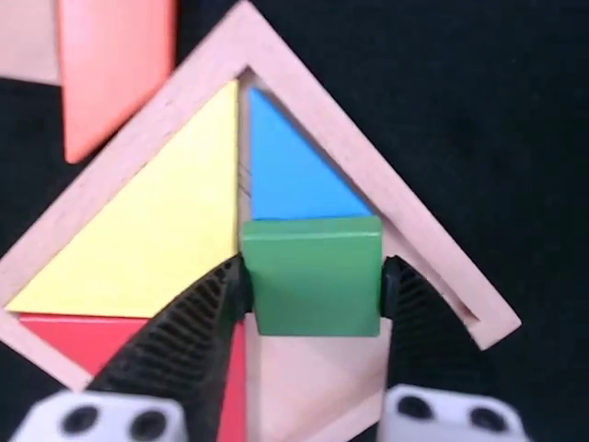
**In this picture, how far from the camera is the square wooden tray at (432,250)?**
125 millimetres.

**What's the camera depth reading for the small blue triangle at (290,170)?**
112 millimetres.

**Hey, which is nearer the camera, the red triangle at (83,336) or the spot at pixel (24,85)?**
The spot at pixel (24,85).

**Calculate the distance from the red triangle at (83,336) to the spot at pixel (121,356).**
49 millimetres.

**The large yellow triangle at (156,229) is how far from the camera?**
119 millimetres.

